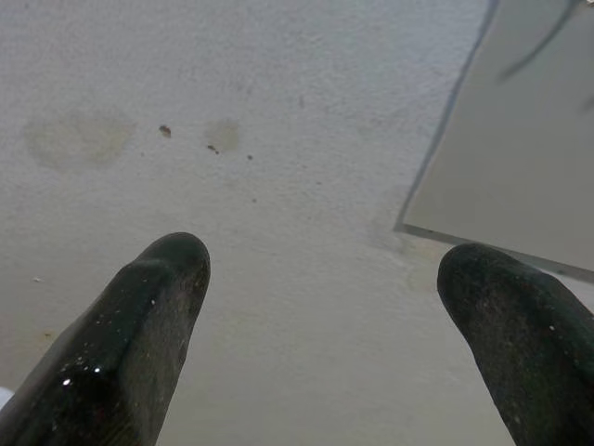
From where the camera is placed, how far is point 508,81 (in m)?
0.246

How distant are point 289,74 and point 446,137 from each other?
4.58 inches

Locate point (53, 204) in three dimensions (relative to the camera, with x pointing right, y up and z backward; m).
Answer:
(-0.187, 0.011, -0.278)

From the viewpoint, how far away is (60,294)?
0.311 metres

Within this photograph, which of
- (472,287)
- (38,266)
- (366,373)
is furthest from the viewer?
(366,373)

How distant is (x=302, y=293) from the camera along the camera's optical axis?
12.37 inches

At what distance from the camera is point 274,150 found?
26.5 centimetres

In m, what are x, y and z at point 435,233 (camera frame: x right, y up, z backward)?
(0.103, -0.010, -0.292)

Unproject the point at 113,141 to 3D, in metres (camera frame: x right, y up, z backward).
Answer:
(-0.132, 0.055, -0.260)

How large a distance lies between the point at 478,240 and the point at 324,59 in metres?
0.178

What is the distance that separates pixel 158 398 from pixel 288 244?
223 millimetres

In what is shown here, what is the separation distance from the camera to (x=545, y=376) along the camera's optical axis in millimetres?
65

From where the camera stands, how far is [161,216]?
0.283m

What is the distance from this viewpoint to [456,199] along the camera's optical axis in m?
0.279

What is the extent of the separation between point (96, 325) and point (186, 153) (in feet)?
0.716

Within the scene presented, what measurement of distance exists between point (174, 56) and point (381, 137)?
14.7 centimetres

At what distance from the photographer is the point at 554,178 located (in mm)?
272

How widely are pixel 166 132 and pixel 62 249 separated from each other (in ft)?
0.433

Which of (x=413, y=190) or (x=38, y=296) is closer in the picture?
(x=413, y=190)

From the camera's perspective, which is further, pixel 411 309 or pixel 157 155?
pixel 411 309

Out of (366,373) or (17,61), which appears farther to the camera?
(366,373)

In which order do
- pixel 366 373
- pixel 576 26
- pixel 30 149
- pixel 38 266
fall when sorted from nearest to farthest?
pixel 576 26 → pixel 30 149 → pixel 38 266 → pixel 366 373

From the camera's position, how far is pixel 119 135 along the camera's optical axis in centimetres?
25.9
